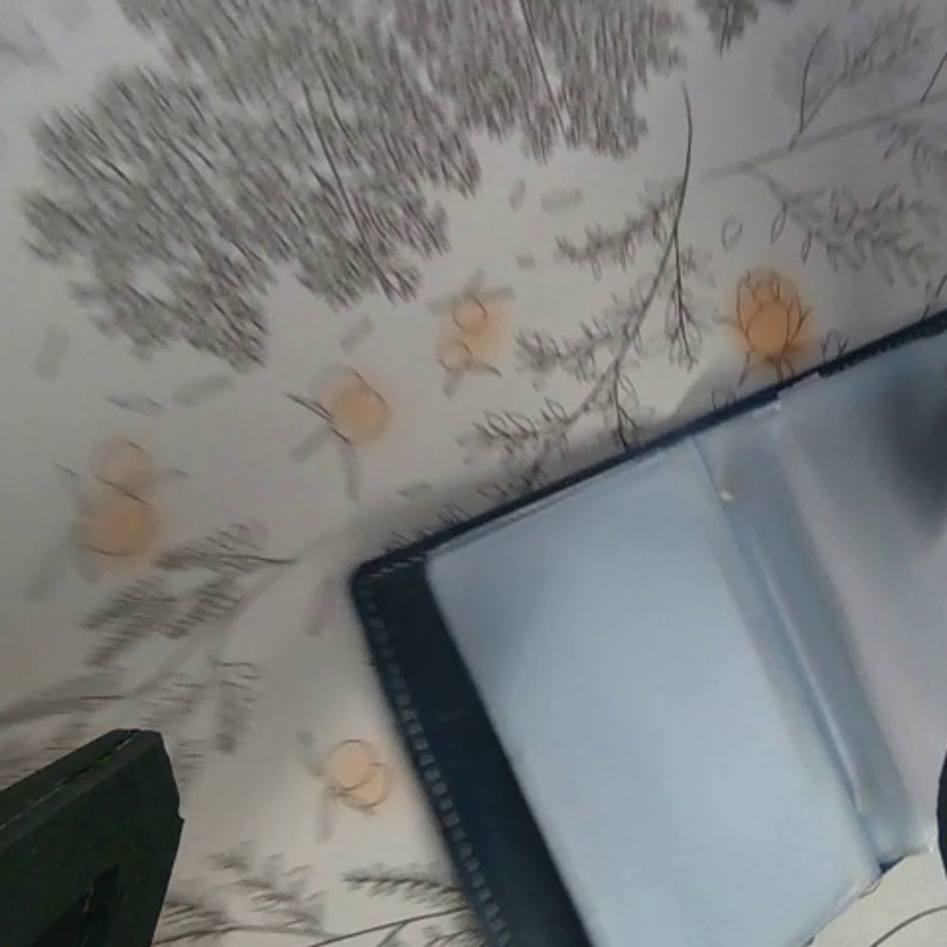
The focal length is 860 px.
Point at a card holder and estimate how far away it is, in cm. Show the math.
Location: (695, 652)
Edge pixels: (653, 444), (850, 899)
Span in pixels = sqrt((850 - 653)^2 + (899 - 444)^2) = 496 px
Actual span ≈ 10.5 cm
Depth = focal length * actual span / span in pixels = 860 * 10.5 / 496 = 18.2 cm
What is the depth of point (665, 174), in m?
0.188
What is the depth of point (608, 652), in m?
0.171
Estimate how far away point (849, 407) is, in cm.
18.8
